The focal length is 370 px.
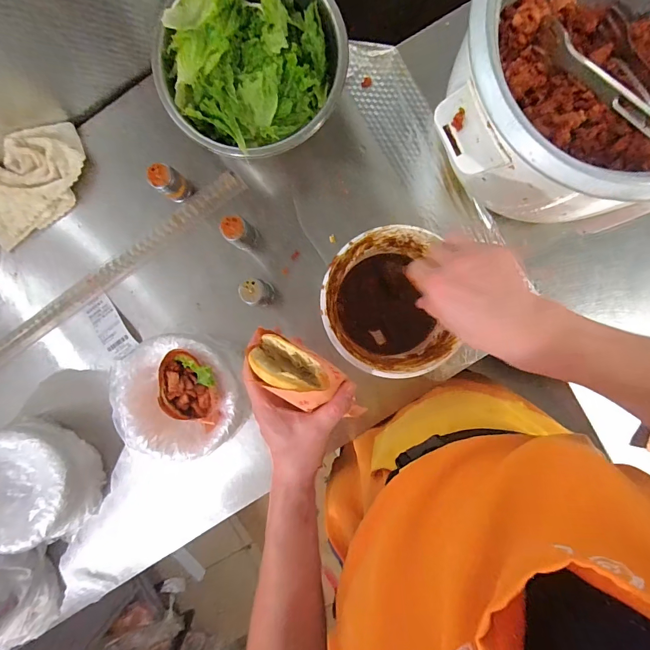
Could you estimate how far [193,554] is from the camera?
1479mm

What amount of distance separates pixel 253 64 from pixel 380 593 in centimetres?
66.3

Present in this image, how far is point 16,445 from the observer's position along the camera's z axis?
56.8cm

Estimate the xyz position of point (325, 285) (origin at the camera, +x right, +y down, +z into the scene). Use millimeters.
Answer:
(1, -50, 474)

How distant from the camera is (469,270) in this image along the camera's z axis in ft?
1.11

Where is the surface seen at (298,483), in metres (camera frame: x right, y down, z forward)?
(-0.026, 0.161, 0.378)

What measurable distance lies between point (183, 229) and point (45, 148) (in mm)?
240

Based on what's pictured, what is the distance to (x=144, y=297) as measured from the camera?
25.26 inches

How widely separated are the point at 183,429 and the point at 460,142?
53.2 cm

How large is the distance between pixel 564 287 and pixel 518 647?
56.6 cm

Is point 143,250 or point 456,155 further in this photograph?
point 143,250

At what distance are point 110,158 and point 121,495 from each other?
0.59 metres

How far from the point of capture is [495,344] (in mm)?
328

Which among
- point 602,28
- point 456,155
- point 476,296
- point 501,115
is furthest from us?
point 602,28

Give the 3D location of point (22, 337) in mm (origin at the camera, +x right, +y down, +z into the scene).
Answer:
(-513, 21, 629)

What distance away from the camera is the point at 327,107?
0.52 meters

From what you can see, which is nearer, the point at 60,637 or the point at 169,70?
the point at 169,70

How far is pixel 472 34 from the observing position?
362mm

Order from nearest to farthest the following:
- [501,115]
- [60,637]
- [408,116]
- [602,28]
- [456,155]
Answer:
[501,115] < [456,155] < [602,28] < [408,116] < [60,637]

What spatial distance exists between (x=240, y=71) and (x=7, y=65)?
0.31 m

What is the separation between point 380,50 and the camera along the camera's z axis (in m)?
0.59

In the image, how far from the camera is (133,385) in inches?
21.33

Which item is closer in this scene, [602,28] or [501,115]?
[501,115]
